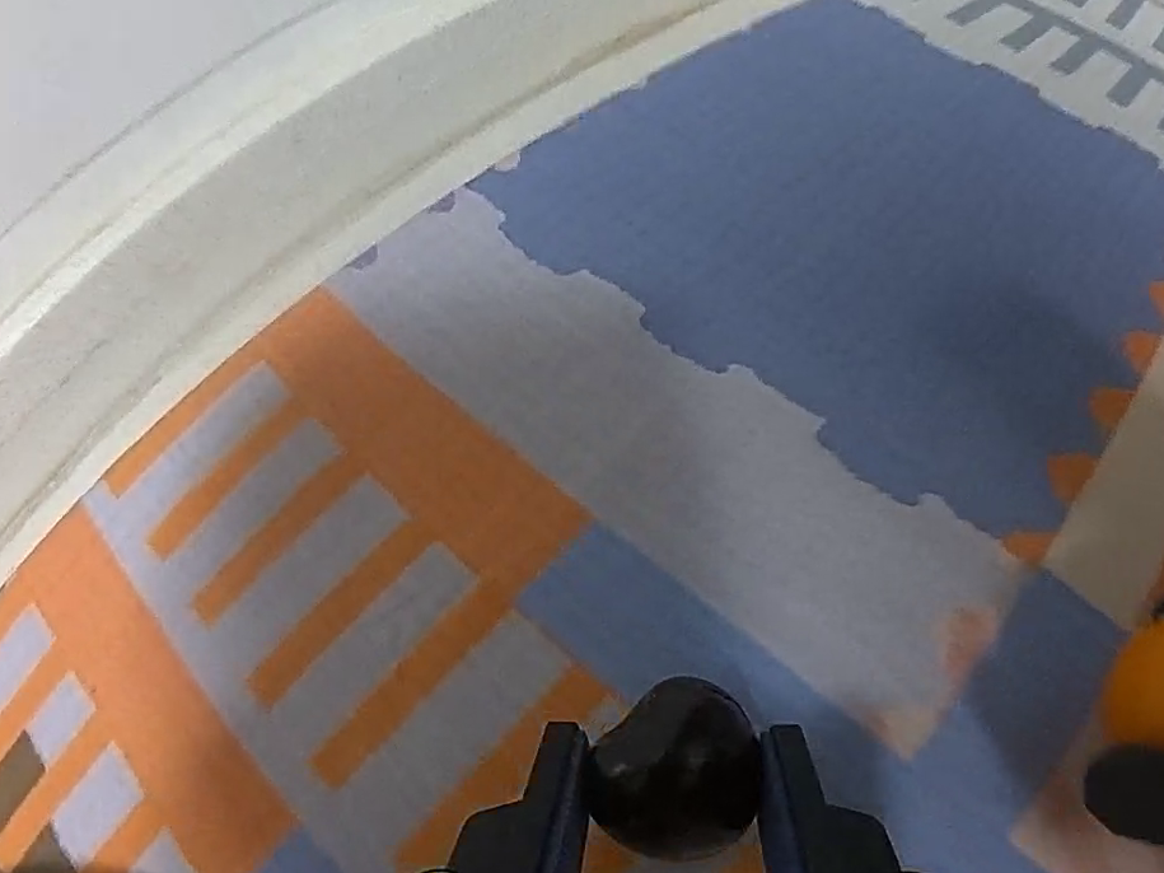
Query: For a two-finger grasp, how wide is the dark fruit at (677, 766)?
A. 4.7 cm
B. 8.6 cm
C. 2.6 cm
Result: C. 2.6 cm
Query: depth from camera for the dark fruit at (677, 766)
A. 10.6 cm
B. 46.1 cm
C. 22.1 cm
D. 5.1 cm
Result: A. 10.6 cm
